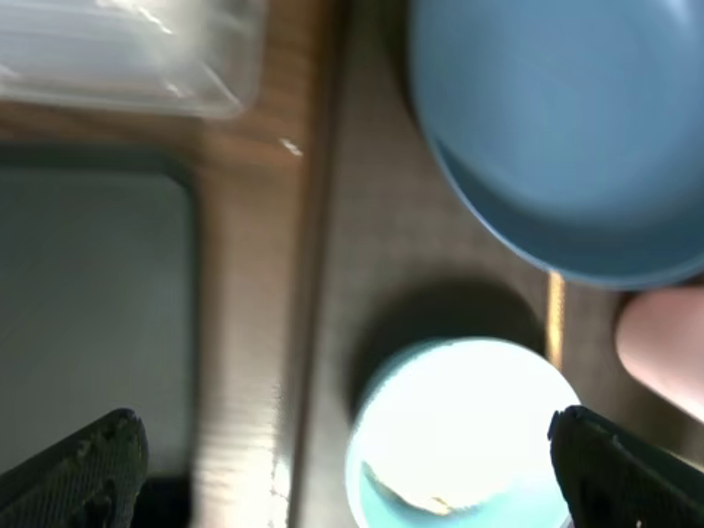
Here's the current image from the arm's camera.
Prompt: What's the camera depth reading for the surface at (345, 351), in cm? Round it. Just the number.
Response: 26

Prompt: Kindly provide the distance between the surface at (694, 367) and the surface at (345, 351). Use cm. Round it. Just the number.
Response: 17

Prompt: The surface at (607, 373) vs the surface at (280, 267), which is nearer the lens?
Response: surface at (280, 267)

